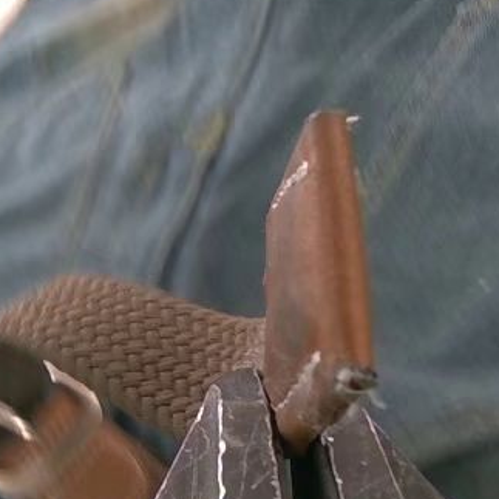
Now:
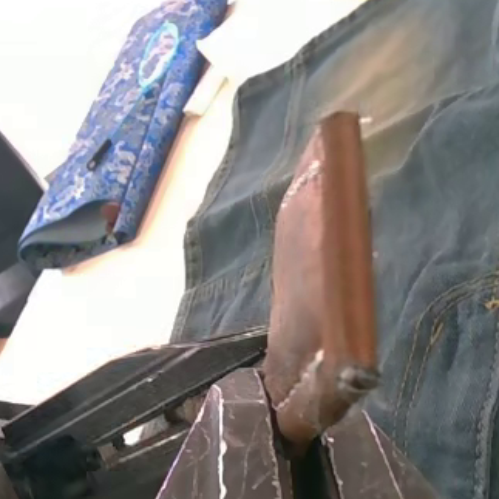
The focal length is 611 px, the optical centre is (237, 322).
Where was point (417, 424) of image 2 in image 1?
[117, 250]
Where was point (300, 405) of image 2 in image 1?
on the gripper
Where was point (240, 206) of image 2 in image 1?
[19, 58]
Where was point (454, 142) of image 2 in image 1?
[206, 3]
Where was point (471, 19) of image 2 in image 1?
out of view
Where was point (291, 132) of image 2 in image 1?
out of view
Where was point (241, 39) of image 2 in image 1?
out of view
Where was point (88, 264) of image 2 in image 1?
out of view
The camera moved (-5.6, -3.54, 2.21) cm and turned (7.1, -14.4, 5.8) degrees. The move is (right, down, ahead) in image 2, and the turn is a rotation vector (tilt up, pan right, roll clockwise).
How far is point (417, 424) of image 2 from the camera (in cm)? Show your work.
Match in image 1: (117, 250)
Lens distortion: small
Without the rotation = (117, 250) rotated by (-7.1, 14.4, -5.8) degrees = (270, 331)
Disparity in x = 270 - 417 = -147 px
Pixels from centre = 270 - 237 = 33 px
Depth = (focal length * move right - pixels from centre * move ahead) / disparity = (611 * (-5.6) - 33 * 2.21) / (-147) = (-3421.6 - 72.93) / (-147) = -3494.53 / (-147) = 23.8 cm
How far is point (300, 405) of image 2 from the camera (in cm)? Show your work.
Match in image 1: it moves with the camera, so can't triangulate
Depth by eye ~ 7.0 cm
